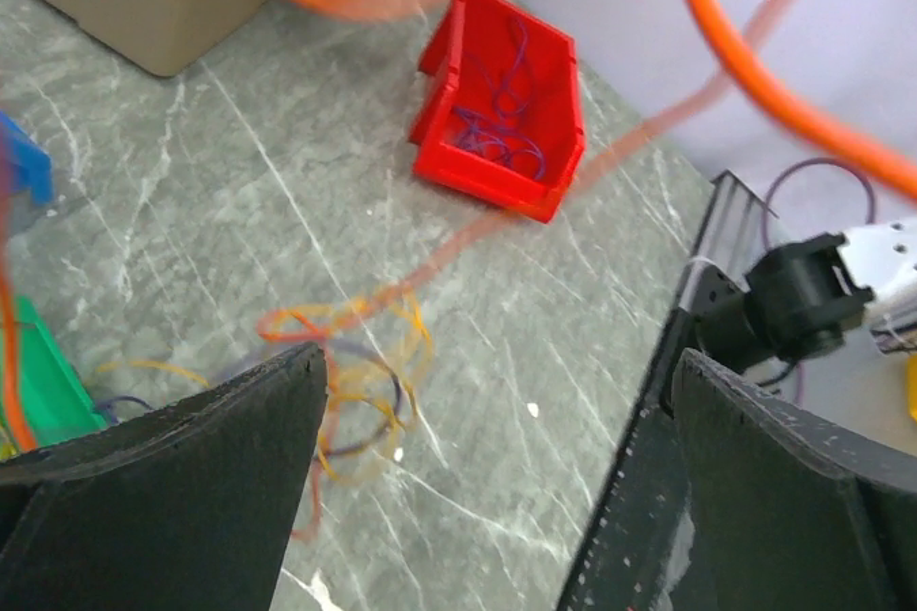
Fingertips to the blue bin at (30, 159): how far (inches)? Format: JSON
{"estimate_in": 9.9}
